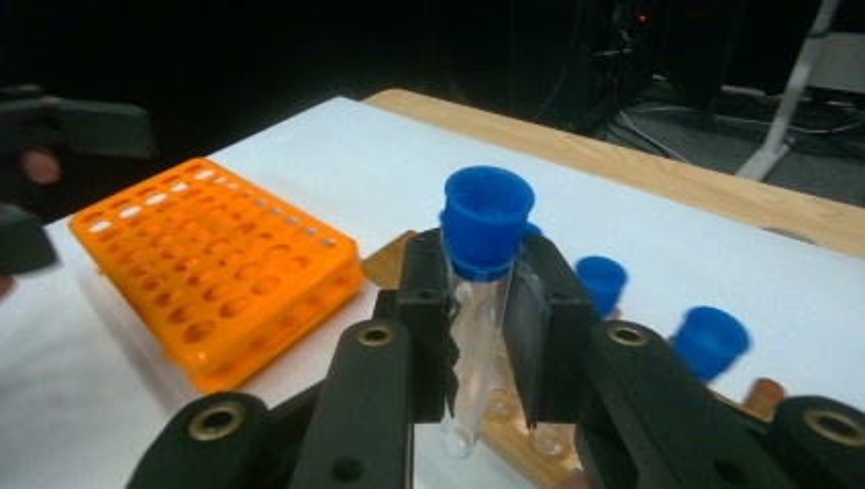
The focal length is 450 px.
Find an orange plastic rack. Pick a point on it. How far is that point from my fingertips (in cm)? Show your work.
Where the fingertips would meet: at (466, 269), depth: about 11.2 cm
Orange plastic rack: at (219, 276), depth: about 28.4 cm
Ahead = object depth - fingertip depth = 28.4 - 11.2 = 17.2 cm
Right of the fingertips: about -14.5 cm
Down from the fingertips: about 1.4 cm
Distance = sqrt(ahead^2 + right^2 + down^2) = sqrt(17.2^2 + (-14.5)^2 + 1.4^2) = 22.5 cm
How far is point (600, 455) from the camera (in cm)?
6.8
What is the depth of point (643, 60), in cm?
184.0
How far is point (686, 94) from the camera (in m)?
1.639
